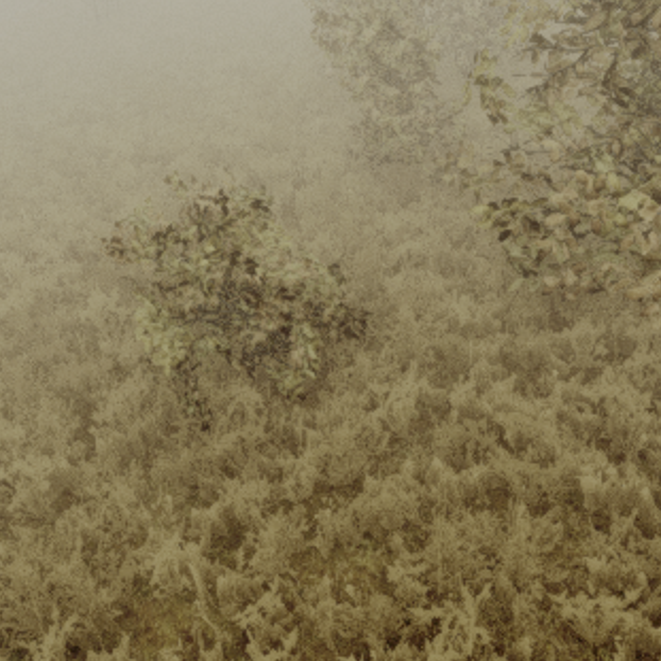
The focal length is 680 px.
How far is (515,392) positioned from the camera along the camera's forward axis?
6.89m

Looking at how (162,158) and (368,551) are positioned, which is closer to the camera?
(368,551)

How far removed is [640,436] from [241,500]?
325cm

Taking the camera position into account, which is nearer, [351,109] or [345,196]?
[345,196]

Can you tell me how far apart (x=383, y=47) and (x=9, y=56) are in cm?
1554

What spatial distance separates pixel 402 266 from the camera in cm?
779

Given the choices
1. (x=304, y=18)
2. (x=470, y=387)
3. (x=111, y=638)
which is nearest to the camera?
(x=111, y=638)

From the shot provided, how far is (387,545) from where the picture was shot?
578cm

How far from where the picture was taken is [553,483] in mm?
5674

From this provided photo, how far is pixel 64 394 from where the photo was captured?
23.6ft

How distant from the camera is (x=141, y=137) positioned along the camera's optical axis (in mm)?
11971

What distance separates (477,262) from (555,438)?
2676 mm

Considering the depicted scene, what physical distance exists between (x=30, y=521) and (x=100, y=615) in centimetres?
138

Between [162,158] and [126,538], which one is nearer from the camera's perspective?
[126,538]

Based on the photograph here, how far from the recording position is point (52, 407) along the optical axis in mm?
6489

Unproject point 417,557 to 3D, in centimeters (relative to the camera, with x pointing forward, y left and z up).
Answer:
(529, -58, -155)

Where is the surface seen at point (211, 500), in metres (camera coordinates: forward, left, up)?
(6.24, 1.08, -1.44)

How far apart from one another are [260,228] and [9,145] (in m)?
8.91

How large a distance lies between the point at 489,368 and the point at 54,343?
16.1ft

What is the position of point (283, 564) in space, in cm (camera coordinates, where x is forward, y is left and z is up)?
(572, 41, -177)

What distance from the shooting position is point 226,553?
5.83 m

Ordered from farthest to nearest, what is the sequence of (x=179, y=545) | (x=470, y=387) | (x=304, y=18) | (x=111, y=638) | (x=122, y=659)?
(x=304, y=18)
(x=470, y=387)
(x=179, y=545)
(x=111, y=638)
(x=122, y=659)

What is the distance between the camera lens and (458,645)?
480 centimetres
